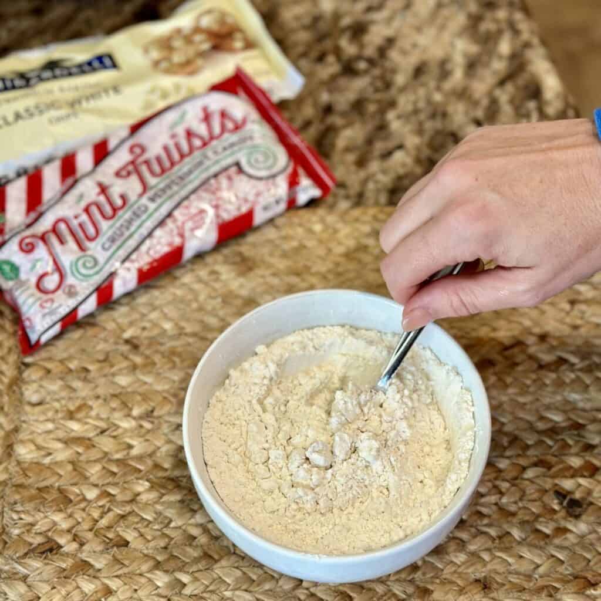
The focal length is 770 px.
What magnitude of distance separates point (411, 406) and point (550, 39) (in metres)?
1.31

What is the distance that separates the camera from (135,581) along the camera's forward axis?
562mm

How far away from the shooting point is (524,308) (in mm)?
742

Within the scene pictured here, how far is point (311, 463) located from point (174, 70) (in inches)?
21.8

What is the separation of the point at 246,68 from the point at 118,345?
0.40m

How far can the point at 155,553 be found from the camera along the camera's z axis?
579 mm

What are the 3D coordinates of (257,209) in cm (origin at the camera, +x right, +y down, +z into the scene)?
(-4, -9, 80)

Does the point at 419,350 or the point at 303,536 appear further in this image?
the point at 419,350

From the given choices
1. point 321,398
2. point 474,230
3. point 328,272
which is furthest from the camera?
point 328,272

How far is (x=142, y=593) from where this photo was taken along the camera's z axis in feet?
1.82

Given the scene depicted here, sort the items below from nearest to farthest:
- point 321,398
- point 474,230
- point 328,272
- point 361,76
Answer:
point 474,230 → point 321,398 → point 328,272 → point 361,76

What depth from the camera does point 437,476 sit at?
56 cm

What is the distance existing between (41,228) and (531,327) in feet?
1.58

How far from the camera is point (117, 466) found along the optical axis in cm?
63

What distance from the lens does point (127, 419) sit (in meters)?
0.66

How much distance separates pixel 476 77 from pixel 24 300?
58cm

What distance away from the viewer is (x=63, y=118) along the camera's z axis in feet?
2.77

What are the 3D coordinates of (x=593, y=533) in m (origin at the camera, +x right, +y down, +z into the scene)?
(0.22, 0.18, 0.58)

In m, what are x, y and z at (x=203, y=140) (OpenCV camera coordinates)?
(-0.10, -0.17, 0.82)

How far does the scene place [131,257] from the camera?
759mm

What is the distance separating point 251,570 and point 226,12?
69 centimetres

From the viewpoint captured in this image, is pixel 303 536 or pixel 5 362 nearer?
pixel 303 536

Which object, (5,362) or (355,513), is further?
(5,362)
